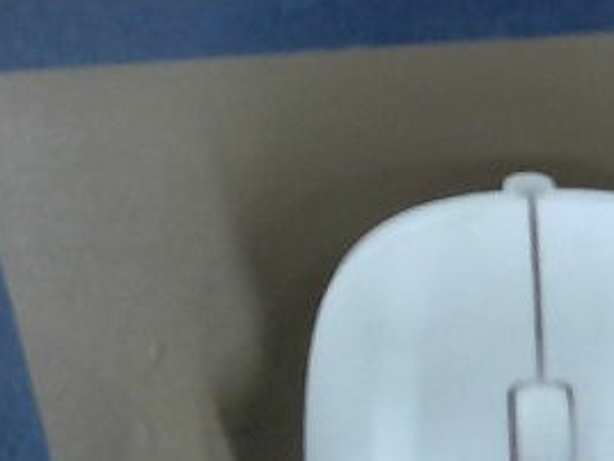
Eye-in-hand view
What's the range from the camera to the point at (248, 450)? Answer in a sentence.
From where the picture was taken, the point at (248, 450) is about 0.158m away.
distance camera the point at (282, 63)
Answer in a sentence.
The picture puts the point at (282, 63) at a depth of 0.129m.
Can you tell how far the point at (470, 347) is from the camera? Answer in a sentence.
Relative to the camera, the point at (470, 347) sits at a depth of 0.124m.
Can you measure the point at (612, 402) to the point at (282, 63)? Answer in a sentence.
The Euclidean distance from the point at (612, 402) to the point at (282, 63) measures 0.056m.
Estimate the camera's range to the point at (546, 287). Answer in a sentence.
The scene depth at the point at (546, 287) is 0.122m.
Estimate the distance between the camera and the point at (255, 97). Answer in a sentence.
The depth of the point at (255, 97) is 0.131m.
